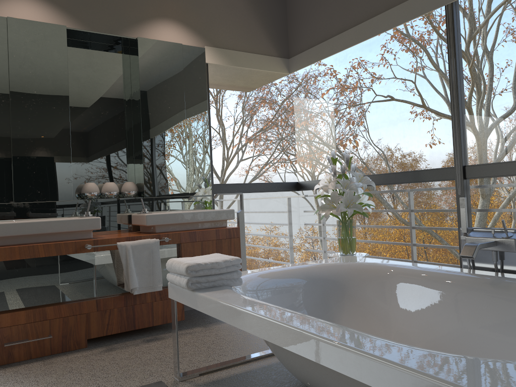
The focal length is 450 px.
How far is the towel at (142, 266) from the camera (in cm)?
307.5
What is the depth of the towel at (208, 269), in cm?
231.7
